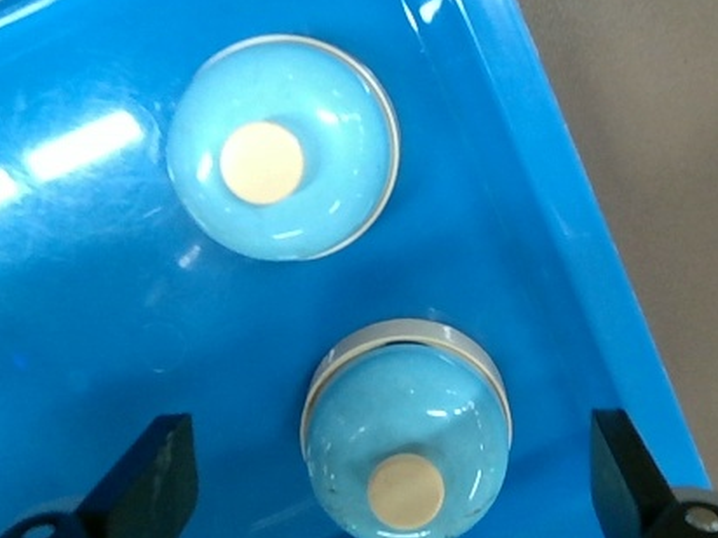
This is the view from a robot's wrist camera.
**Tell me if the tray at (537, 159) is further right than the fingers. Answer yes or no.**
Yes.

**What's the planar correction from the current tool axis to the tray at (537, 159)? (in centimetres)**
Right by 3.7 centimetres, up by 6.3 centimetres.

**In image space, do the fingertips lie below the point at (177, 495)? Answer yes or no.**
No.

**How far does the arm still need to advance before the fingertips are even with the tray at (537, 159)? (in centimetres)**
1.6 centimetres.

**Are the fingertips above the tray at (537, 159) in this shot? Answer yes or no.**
No.

